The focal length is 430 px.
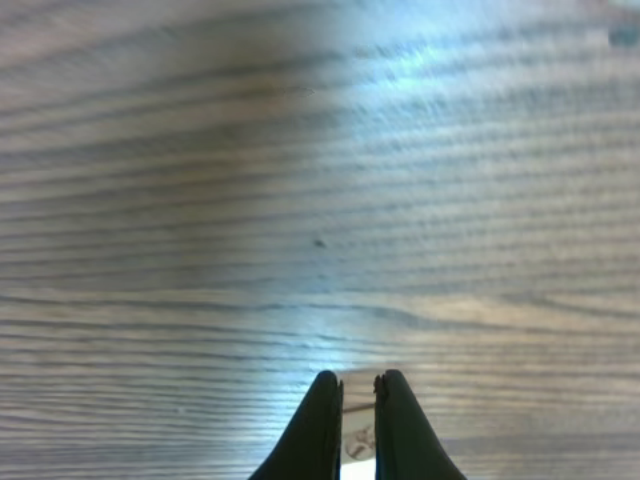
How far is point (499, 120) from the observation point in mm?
146

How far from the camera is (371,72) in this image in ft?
0.461

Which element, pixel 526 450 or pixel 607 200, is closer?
pixel 607 200

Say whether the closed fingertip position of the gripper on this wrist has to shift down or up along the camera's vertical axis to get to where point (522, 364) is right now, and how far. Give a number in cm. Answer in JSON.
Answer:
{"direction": "down", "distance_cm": 2.0}

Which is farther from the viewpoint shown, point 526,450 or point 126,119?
point 526,450

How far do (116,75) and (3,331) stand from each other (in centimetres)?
10.4

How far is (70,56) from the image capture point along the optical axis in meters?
0.138

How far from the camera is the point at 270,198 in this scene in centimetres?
15.3

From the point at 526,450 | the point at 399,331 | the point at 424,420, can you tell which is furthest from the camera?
the point at 526,450

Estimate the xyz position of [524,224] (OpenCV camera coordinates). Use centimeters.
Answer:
(7.8, -0.6, 15.9)

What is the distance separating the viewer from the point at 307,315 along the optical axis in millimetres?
169

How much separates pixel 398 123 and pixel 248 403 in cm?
12.7

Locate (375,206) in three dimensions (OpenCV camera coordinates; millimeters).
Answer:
(20, -12, 155)

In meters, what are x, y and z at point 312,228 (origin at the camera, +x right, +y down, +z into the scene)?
(-0.002, -0.004, 0.158)

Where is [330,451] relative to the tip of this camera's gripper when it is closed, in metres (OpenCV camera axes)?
(-0.005, -0.002, -0.029)

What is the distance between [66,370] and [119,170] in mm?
84

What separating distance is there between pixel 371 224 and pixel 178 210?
0.223ft

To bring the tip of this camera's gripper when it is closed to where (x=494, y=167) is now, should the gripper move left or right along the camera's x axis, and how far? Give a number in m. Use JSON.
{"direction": "right", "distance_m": 0.056}

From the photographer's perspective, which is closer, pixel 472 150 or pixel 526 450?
pixel 472 150

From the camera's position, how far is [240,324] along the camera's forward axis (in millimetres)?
170

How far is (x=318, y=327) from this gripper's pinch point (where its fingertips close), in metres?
0.077

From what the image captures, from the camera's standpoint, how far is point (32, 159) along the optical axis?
147 mm

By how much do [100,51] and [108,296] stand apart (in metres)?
0.084

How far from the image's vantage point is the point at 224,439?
0.616ft

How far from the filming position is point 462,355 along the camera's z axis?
178mm

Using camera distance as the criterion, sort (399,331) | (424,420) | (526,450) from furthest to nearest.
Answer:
(526,450) > (399,331) > (424,420)

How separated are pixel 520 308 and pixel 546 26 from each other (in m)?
0.105
